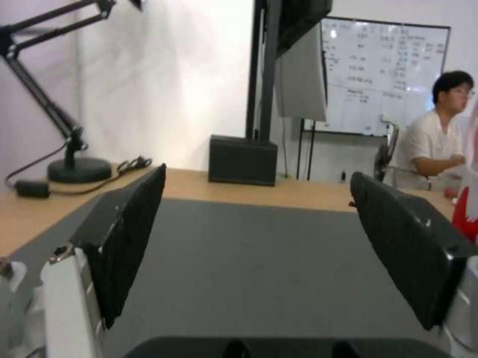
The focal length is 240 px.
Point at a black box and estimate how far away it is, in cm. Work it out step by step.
Location: (239, 160)
Edge pixels: (209, 158), (276, 163)
Apparent span = sqrt((276 - 209)**2 + (163 - 158)**2) = 67 px
Physical span ~ 20.0 cm
Distance from the camera = focal length * physical span / apparent span = 240 * 20.0 / 67 = 71.6 cm
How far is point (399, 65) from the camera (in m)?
2.851
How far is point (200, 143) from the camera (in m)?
0.829
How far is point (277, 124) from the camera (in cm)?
303.8
